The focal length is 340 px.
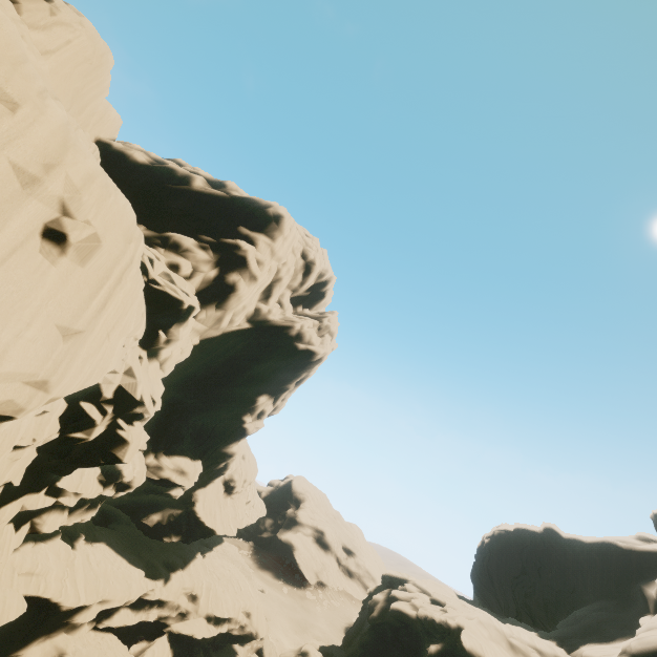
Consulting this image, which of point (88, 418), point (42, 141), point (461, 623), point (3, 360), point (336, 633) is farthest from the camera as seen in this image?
point (336, 633)

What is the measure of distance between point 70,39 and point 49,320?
16771mm

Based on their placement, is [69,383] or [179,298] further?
[179,298]

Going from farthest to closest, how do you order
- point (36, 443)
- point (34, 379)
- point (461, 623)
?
point (461, 623) > point (36, 443) > point (34, 379)

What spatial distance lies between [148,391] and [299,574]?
267 ft

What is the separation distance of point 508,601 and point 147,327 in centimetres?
5619

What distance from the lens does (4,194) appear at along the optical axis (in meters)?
8.67

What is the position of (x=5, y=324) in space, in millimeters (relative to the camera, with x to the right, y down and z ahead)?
(-7847, -94, 8123)

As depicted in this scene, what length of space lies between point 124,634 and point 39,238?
137 feet

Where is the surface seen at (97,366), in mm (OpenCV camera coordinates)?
(-7760, 1276, 11206)

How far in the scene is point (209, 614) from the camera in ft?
125

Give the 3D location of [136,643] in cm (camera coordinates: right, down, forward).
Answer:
(-1913, 3141, 3331)

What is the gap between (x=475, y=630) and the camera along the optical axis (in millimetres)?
26974

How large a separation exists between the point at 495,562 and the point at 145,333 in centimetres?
5574

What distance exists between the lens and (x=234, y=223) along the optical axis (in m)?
28.3

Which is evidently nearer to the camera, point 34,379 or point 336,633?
point 34,379

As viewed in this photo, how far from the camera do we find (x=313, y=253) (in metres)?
37.7

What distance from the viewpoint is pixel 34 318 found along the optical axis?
896 cm

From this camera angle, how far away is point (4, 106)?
881cm

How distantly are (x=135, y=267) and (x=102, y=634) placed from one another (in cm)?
3453

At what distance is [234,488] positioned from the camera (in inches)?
1853

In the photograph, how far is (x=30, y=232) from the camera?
935 cm
